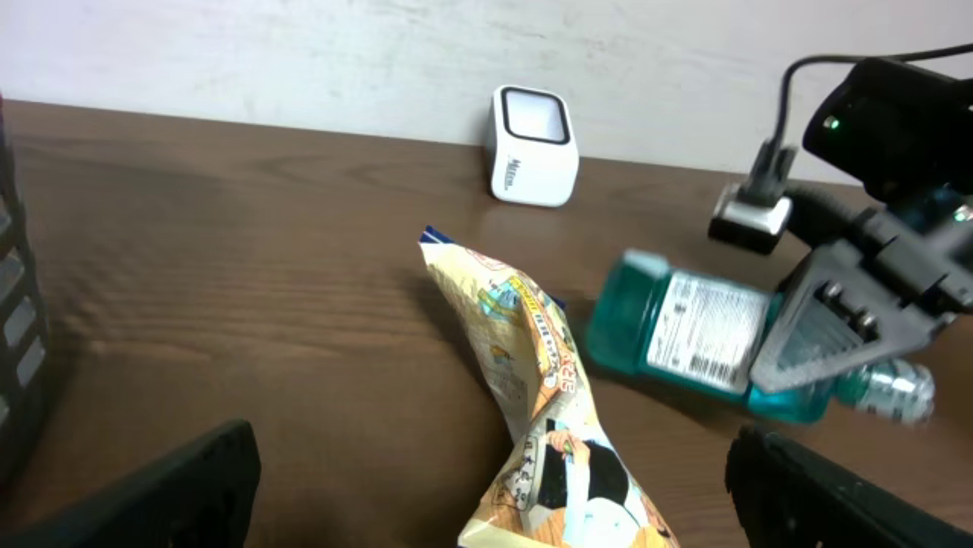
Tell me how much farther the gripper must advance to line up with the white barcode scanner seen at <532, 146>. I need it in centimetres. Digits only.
42.6
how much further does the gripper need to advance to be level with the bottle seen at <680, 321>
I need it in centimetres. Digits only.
17.0
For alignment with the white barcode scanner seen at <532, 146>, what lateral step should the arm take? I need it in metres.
right: 0.042
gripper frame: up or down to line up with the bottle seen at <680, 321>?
down
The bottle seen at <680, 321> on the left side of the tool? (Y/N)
N
